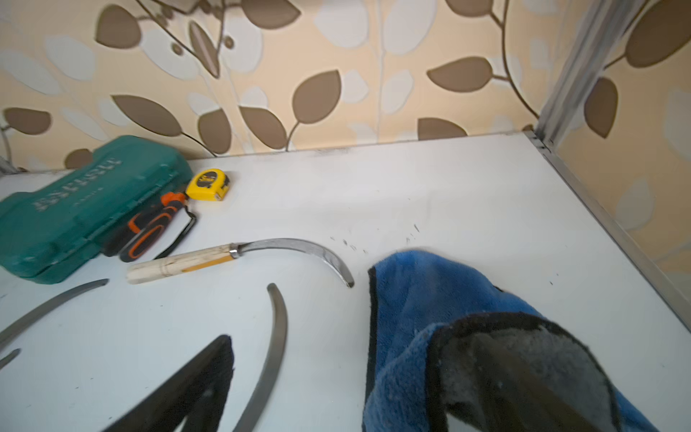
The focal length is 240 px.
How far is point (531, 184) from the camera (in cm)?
36.9
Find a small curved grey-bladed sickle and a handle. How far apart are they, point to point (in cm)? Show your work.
Small curved grey-bladed sickle: pixel (70, 293), depth ≈ 32.4 cm
Handle: pixel (183, 263), depth ≈ 32.5 cm
Gap in the image plane ≈ 15.5 cm
Depth gap = 32.5 − 32.4 = 0.1 cm
Straight-line distance = √(gap in the image plane² + depth gap²) = √(15.5² + 0.1²) = 15.5 cm
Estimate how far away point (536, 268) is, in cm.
27.9
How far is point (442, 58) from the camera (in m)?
0.40
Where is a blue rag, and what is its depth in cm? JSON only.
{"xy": [425, 291], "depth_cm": 26.3}
